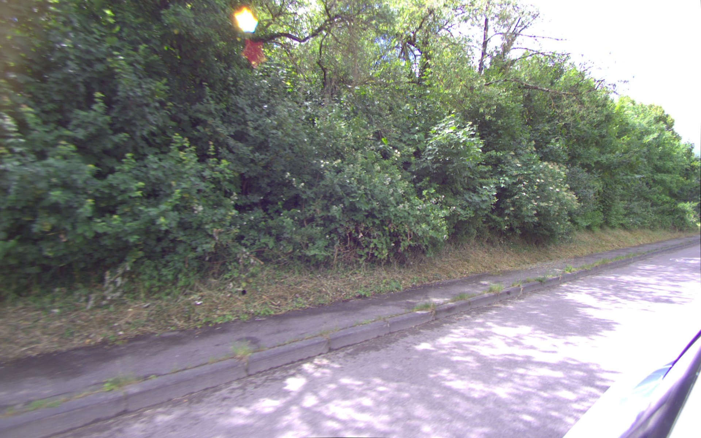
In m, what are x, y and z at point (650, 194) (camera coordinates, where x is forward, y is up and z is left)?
(24.97, 1.37, -21.01)

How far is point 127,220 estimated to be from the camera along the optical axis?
416cm

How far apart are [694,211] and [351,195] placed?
117ft

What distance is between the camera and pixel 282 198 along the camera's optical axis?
6.46 m

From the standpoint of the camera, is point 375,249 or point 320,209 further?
point 375,249

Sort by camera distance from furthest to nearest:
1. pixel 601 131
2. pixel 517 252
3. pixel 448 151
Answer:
1. pixel 601 131
2. pixel 517 252
3. pixel 448 151

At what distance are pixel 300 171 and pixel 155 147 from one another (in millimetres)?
2244

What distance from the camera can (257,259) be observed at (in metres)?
6.01

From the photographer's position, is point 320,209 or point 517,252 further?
point 517,252

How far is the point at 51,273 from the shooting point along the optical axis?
4.44m

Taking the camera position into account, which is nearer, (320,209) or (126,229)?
(126,229)

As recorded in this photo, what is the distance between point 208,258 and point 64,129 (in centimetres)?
246

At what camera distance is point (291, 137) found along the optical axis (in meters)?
5.71

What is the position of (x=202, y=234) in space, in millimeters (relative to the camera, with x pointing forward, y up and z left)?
(4964, -254, 1969)

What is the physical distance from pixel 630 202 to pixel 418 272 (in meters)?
19.9

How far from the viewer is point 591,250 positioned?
14.5m

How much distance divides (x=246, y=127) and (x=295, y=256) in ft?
7.45

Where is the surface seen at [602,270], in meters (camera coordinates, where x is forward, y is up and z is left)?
(10.39, -1.53, -7.36)

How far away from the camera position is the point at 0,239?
3.52 m

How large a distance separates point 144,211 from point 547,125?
14.0 meters

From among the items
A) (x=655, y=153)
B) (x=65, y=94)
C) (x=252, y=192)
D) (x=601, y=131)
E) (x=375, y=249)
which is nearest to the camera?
(x=65, y=94)

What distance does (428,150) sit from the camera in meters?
9.22

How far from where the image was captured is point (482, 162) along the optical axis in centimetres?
995
